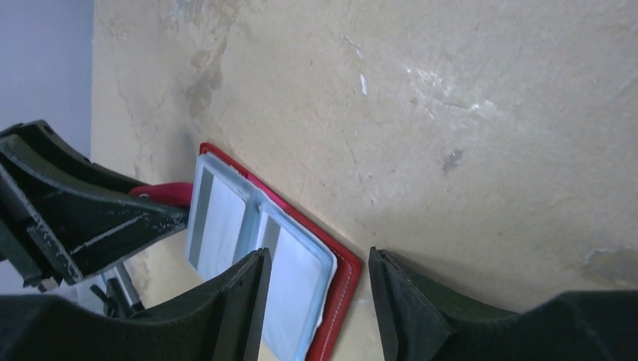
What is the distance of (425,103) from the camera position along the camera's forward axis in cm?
13.0

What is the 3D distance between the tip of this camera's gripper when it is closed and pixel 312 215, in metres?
0.036

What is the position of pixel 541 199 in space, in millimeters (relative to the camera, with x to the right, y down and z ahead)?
(72, 5, 107)

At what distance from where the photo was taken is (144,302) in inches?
16.22

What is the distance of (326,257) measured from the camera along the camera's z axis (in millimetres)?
164

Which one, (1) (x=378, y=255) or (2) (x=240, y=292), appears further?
(1) (x=378, y=255)

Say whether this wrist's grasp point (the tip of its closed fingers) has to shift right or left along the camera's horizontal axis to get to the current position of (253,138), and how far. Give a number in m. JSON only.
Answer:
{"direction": "left", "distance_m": 0.044}

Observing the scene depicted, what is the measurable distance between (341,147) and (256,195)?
0.228 feet

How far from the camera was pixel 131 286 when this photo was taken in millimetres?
446

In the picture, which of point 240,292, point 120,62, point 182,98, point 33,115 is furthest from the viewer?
point 33,115

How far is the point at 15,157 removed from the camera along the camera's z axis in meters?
0.183

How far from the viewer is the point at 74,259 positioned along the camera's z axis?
0.218 metres

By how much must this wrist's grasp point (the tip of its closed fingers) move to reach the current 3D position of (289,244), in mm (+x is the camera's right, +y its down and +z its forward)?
(-18, 7, 35)

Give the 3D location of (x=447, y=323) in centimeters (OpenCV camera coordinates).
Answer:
(2.4, 2.7, 6.3)

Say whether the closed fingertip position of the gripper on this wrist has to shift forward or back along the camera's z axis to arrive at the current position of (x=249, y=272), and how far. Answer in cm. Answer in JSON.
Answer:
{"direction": "back", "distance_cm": 3.5}

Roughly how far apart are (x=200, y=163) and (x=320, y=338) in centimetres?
14.0

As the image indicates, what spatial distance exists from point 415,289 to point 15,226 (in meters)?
0.240

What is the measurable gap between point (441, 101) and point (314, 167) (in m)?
0.075

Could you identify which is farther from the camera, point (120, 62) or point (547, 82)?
point (120, 62)

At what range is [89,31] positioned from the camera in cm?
42.5

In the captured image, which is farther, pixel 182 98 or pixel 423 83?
pixel 182 98

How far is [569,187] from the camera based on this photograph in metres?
0.102

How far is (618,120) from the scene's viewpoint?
0.092m

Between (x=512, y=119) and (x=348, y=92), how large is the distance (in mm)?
72

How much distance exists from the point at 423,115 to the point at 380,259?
62 millimetres

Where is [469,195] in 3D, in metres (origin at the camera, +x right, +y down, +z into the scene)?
(0.055, 0.004, 0.123)

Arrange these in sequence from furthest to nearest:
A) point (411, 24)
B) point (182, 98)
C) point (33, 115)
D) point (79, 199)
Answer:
point (33, 115)
point (182, 98)
point (79, 199)
point (411, 24)
